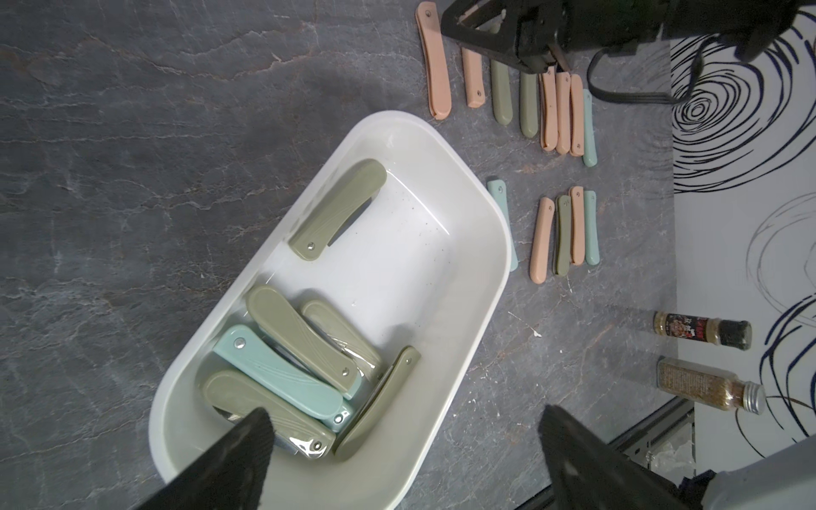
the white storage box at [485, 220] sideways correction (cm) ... 7 right
